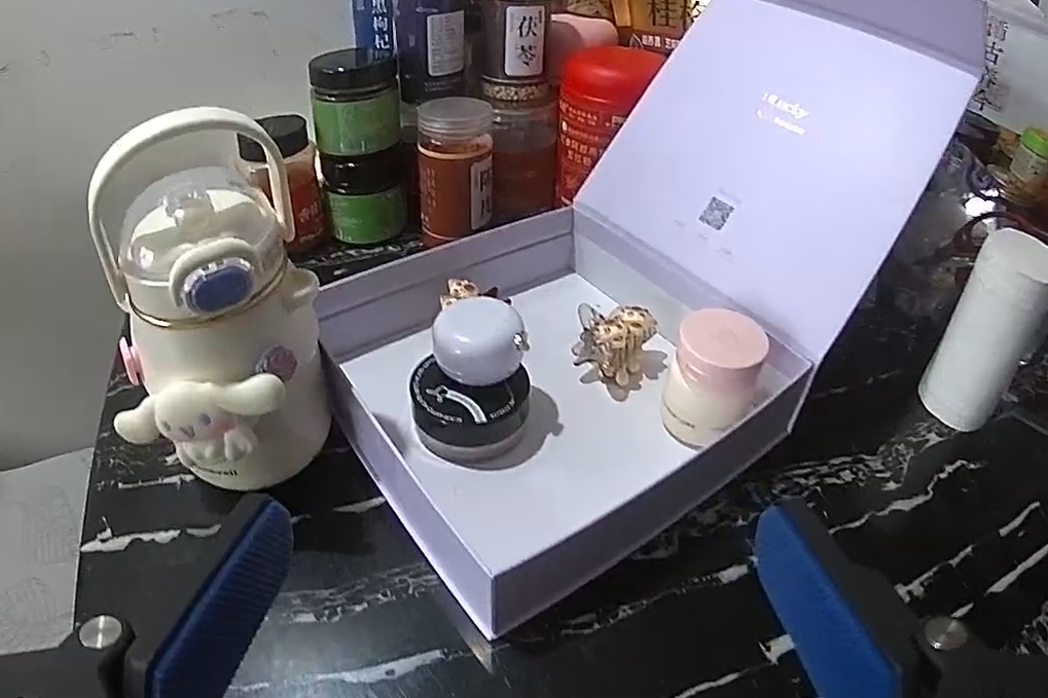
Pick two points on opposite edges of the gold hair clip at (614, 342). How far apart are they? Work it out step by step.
Physical size ~ 5.1 cm
Endpoints: (609, 385), (620, 306)
Apparent size = sqrt((620 - 609)**2 + (385 - 306)**2) = 80 px
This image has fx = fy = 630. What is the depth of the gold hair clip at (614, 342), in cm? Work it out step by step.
Distance = focal length * physical size / apparent size = 630 * 5.1 / 80 = 40.2 cm
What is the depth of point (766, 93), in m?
0.393
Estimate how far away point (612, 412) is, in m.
0.380
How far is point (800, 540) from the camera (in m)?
0.095
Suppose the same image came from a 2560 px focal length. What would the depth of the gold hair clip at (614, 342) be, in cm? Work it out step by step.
Distance = focal length * physical size / apparent size = 2560 * 5.1 / 80 = 163.2 cm
